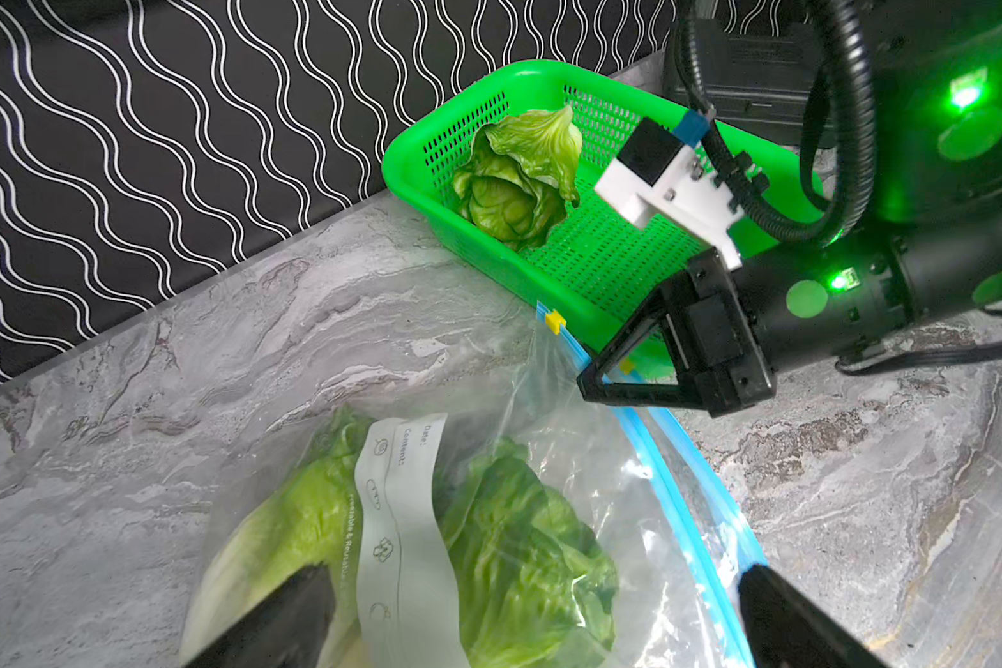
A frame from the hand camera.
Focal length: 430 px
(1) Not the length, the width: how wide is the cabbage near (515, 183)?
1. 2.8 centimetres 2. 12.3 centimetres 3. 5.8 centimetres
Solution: 2
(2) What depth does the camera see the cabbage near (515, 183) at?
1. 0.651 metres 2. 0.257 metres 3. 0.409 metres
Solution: 3
